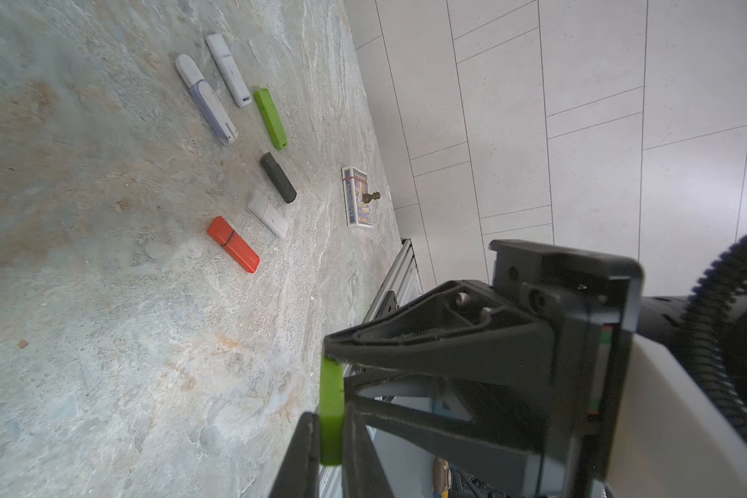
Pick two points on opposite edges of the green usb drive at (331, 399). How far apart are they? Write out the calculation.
Real size ≈ 3.6 cm
Edge pixels: (331, 360), (331, 465)
Size in pixels = 465 − 360 = 105 px
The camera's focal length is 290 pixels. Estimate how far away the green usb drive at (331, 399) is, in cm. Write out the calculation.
Distance from the camera = focal length × real size / size in pixels = 290 × 3.6 / 105 = 9.9 cm
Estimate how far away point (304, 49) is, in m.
0.388
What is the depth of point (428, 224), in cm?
68.8
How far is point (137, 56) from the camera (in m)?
0.197
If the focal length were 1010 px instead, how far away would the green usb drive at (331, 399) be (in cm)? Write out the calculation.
Distance from the camera = focal length × real size / size in pixels = 1010 × 3.6 / 105 = 34.6 cm
